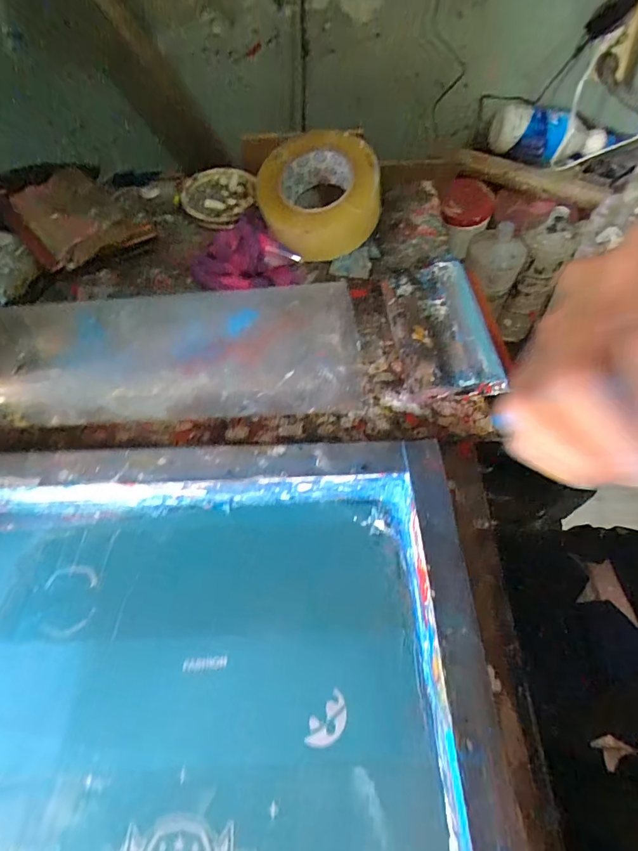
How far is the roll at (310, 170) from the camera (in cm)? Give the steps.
Opposite edges: (318, 129), (318, 262)
Actual size ≈ 14.7 cm
Size in the image = 262 − 129 = 133 px
Focal length ≈ 460 px
Depth = focal length × actual size / size in the image = 460 × 14.7 / 133 = 50.8 cm
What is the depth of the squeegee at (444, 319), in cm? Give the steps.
Opposite edges: (436, 261), (479, 394)
Actual size ≈ 14.2 cm
Size in the image = √((479 − 436)² + (394 − 261)²) = 140 px
Depth = focal length × actual size / size in the image = 460 × 14.2 / 140 = 46.7 cm
